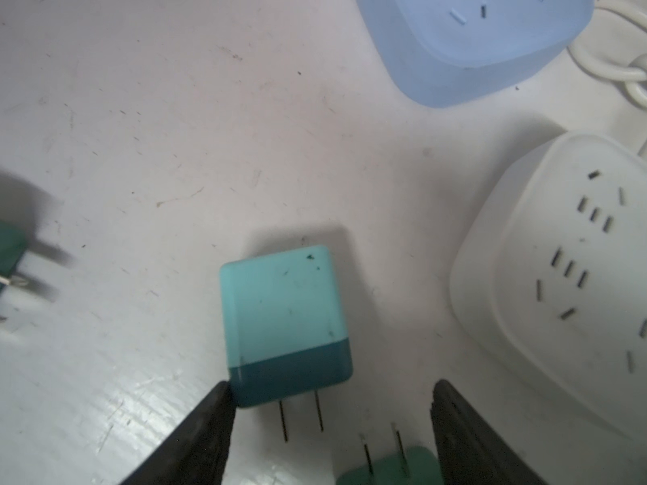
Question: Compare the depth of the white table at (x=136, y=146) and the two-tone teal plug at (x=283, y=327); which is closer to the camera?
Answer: two-tone teal plug

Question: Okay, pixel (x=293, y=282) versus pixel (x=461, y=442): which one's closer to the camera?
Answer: pixel (x=461, y=442)

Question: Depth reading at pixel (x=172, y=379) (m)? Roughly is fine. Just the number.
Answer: 0.11

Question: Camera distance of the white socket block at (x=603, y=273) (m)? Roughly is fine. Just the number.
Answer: 0.10

